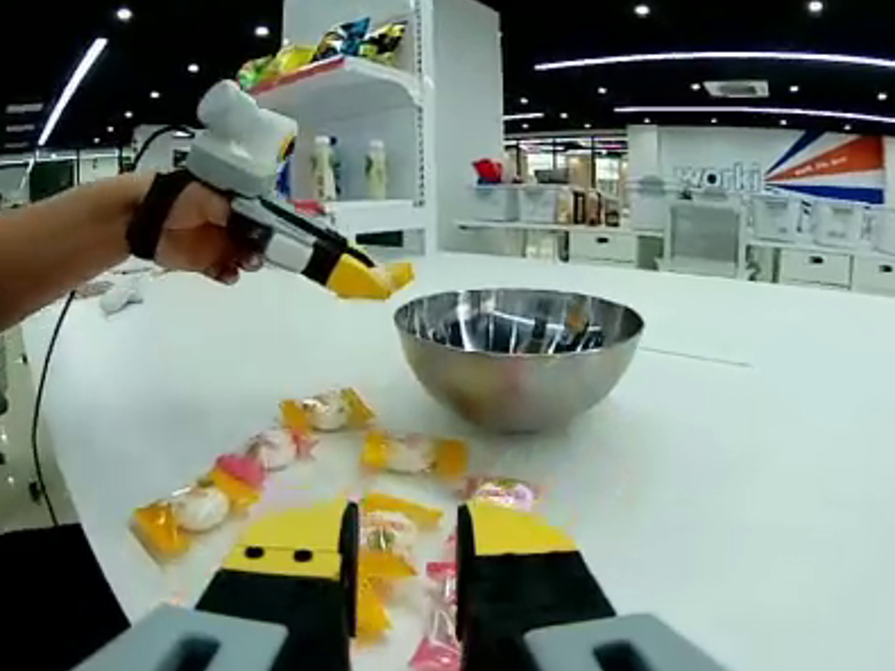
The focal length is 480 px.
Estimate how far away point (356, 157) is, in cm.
144.2
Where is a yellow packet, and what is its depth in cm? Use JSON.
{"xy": [336, 409], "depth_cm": 37.8}
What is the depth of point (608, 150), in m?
5.691
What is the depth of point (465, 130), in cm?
332.0
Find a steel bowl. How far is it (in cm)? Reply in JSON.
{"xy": [508, 357], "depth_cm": 28.2}
